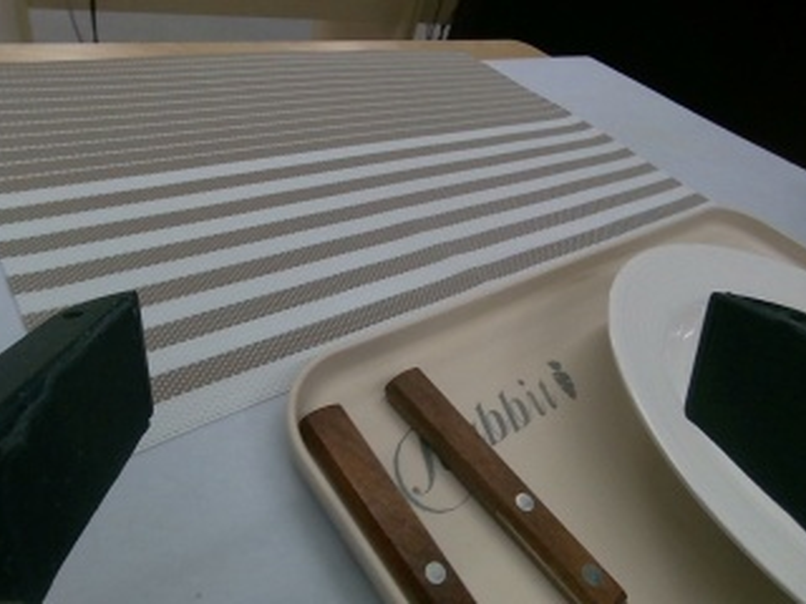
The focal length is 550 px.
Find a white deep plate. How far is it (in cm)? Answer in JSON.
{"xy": [668, 278], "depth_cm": 25.8}
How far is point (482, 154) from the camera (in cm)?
38.9
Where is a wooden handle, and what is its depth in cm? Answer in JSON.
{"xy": [424, 408], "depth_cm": 19.5}
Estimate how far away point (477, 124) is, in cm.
42.9
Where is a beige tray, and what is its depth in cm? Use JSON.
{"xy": [515, 351], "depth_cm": 24.2}
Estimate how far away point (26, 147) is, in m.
0.28
